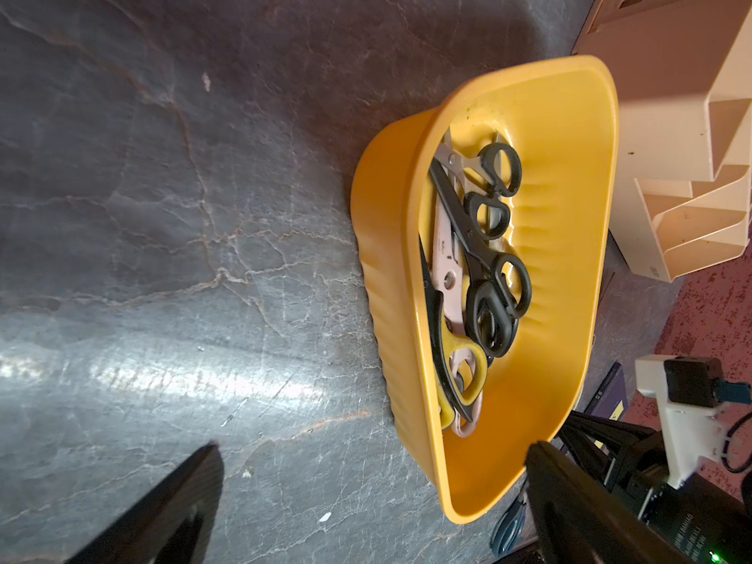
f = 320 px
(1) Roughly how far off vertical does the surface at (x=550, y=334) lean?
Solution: 5°
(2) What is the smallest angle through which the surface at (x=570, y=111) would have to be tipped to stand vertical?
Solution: 7°
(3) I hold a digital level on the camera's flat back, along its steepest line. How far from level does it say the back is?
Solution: 39°
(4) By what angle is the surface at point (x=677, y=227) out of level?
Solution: 82°
